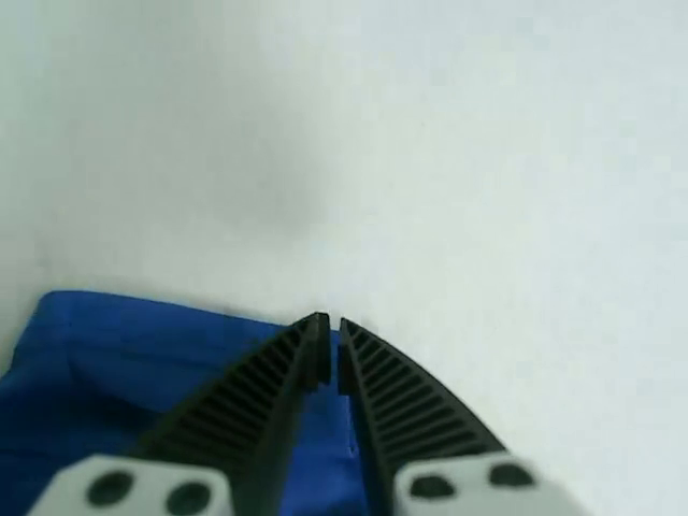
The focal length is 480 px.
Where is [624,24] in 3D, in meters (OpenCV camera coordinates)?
(0.084, -0.074, 0.153)

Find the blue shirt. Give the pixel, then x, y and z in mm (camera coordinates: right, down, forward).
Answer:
[109,376], at (-74, 35, 146)

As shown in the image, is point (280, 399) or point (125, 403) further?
point (125, 403)

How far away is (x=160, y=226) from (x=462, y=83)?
0.106 m

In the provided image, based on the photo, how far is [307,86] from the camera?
0.496 feet

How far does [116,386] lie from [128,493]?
3.30 inches

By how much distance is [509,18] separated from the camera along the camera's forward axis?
5.94 inches

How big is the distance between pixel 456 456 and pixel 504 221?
95 millimetres

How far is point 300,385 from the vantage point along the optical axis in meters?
0.113

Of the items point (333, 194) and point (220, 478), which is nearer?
point (220, 478)

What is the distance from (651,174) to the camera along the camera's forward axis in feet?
0.524

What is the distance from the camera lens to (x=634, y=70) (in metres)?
0.155

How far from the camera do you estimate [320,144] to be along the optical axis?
6.05 inches

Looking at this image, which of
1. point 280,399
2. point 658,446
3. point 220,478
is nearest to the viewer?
point 220,478

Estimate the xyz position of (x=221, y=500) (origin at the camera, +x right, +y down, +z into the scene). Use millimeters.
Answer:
(-20, 35, 71)

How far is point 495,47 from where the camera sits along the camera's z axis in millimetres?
152

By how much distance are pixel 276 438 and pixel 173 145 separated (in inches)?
3.91

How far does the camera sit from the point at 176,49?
0.148 metres
